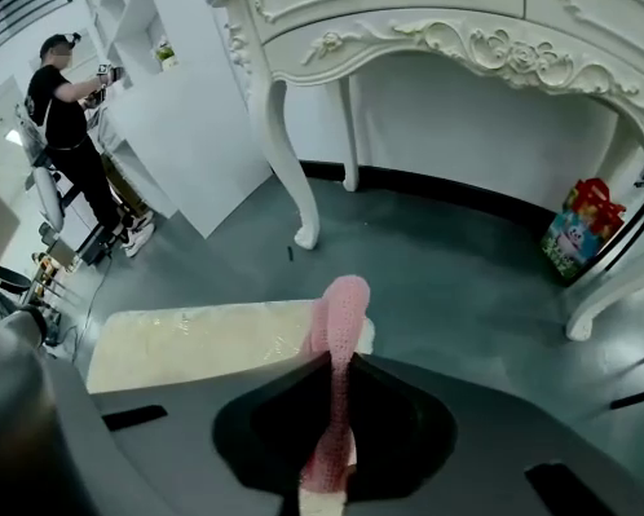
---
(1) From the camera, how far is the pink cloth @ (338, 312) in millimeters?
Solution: 106 millimeters
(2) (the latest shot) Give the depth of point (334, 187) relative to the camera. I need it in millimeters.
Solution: 951 millimeters
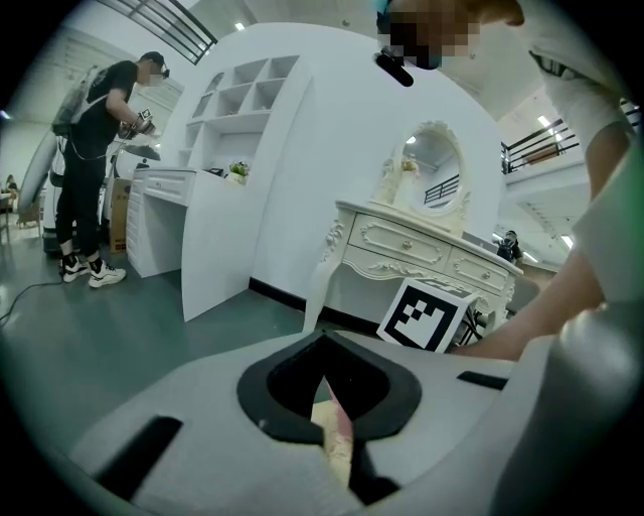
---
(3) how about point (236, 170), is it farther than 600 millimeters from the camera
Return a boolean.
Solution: true
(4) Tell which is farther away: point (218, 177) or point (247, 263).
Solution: point (247, 263)
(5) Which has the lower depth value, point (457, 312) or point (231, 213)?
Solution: point (457, 312)
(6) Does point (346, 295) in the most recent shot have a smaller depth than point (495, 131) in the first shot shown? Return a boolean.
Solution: false
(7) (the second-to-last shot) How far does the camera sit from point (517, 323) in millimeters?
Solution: 399 millimeters
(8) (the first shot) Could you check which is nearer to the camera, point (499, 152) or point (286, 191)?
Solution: point (499, 152)
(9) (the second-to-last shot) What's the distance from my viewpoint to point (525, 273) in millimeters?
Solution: 465 millimeters
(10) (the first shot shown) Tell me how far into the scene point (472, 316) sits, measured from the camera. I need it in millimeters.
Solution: 461 millimeters
